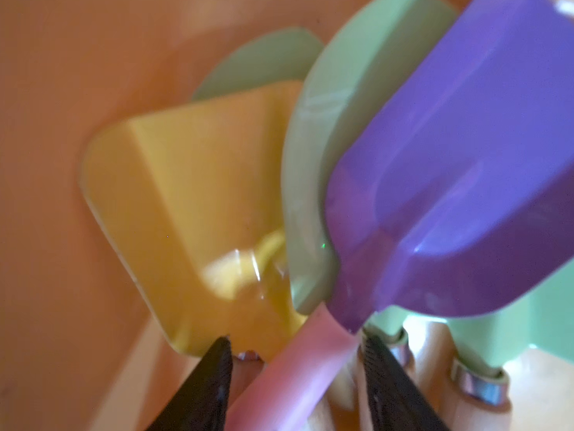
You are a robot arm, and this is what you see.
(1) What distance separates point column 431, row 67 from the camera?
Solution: About 6.4 cm from the camera.
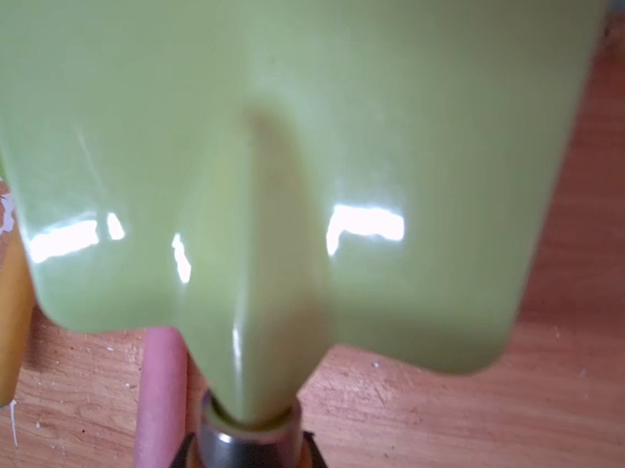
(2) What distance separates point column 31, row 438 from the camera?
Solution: About 21.6 cm from the camera.
